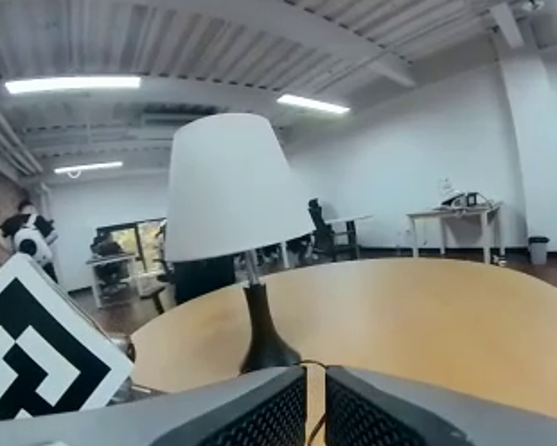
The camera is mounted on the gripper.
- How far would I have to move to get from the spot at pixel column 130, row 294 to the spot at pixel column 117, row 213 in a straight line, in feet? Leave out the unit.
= 5.4
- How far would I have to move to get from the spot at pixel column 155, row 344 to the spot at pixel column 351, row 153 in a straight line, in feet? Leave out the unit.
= 15.5
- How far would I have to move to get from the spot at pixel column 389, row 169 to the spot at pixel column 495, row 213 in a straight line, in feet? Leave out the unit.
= 5.9
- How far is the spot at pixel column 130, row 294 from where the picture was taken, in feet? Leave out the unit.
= 15.1
